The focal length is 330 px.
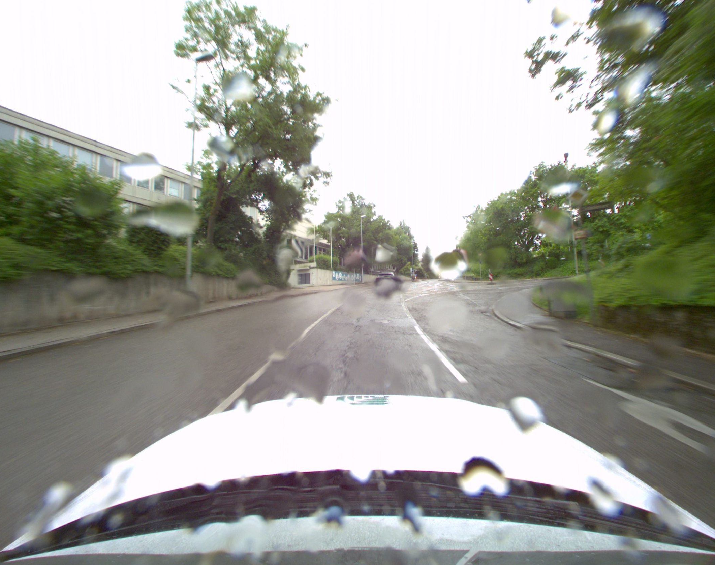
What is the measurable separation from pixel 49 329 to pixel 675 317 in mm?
14274

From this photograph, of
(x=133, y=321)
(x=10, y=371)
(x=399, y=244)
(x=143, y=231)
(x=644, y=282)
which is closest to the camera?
(x=10, y=371)

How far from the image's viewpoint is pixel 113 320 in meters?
10.1

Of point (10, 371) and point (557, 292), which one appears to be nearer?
point (10, 371)

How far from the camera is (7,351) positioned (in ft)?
19.6

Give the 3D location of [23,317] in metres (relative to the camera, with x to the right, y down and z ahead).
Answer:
(-8.27, 0.84, 8.12)

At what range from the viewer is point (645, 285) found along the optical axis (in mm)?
7489

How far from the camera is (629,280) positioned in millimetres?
8164

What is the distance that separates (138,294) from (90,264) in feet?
7.18

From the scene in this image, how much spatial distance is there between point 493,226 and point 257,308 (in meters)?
42.9

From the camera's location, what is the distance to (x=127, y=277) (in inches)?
448

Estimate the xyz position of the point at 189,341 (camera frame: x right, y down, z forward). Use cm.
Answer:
(-382, 131, 744)

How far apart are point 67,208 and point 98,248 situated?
1365 millimetres

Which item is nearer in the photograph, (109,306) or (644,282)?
(644,282)

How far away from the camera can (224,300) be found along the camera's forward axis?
1821 centimetres

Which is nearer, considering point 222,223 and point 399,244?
point 222,223

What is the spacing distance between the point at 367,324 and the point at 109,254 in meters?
9.30

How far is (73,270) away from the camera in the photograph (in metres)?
9.33

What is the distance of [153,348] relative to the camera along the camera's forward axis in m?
6.78

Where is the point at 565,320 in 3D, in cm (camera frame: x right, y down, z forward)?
(598, 108, 945)

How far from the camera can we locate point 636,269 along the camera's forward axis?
9.28 m

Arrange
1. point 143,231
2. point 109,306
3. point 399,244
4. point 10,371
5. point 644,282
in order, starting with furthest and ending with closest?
point 399,244, point 143,231, point 109,306, point 644,282, point 10,371

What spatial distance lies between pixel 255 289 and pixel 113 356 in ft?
54.8
